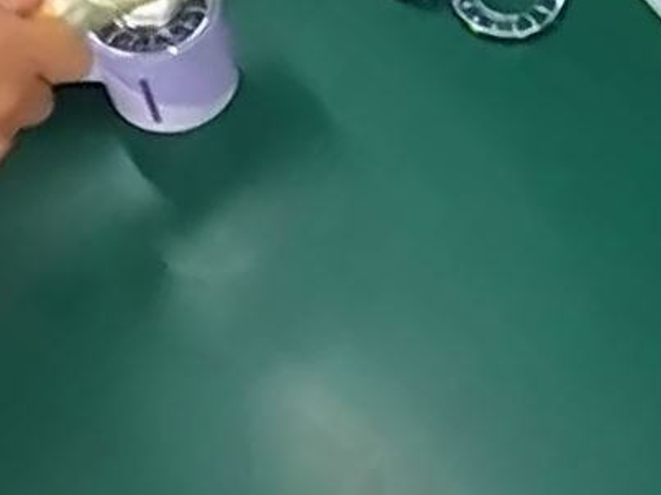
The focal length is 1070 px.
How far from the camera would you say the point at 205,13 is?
0.483 metres

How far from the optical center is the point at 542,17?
0.537 m

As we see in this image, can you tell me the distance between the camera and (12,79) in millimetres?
399

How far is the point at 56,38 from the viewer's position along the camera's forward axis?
413 millimetres

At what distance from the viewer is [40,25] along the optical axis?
409mm
